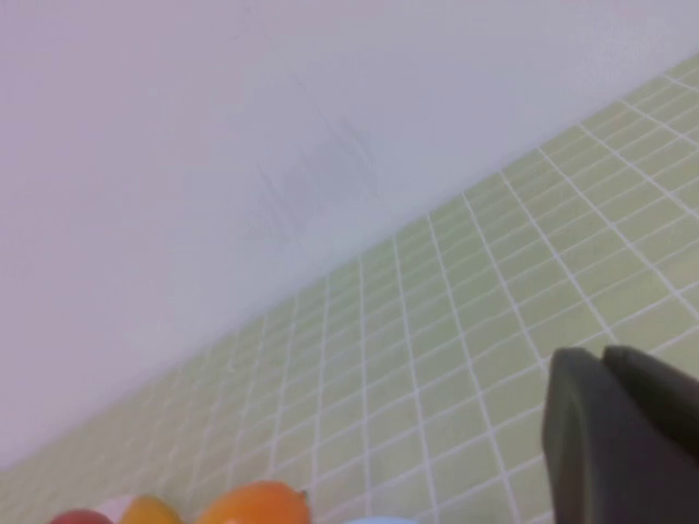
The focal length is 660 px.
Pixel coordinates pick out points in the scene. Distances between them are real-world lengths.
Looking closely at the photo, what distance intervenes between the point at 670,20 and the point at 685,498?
0.780 metres

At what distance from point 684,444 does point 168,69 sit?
700 mm

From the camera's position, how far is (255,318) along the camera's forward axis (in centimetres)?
85.0

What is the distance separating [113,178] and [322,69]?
26.5cm

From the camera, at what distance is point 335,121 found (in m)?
0.743

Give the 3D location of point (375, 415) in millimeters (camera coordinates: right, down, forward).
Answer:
(22, 113, 537)

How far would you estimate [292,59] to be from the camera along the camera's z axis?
709 millimetres

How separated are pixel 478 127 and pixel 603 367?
69.0 cm

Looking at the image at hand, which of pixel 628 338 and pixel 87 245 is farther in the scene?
pixel 87 245

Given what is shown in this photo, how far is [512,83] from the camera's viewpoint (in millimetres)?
743

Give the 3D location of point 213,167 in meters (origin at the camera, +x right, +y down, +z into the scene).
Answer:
(-0.152, -0.124, 0.753)

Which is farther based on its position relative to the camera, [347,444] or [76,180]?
[76,180]

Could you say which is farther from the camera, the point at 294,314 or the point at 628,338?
the point at 294,314

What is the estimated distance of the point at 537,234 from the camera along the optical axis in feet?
2.038

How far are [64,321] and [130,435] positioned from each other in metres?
0.164

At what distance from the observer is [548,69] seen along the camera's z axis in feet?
2.424

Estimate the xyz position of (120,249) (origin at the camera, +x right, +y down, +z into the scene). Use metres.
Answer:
(-0.267, -0.032, 0.786)

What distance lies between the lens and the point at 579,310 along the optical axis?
1.624 ft

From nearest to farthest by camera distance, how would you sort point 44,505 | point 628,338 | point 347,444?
point 628,338 < point 347,444 < point 44,505

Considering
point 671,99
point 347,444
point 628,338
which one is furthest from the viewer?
point 671,99

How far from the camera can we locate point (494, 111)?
29.74 inches

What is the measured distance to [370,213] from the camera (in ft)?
2.606

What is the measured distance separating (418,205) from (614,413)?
2.331ft
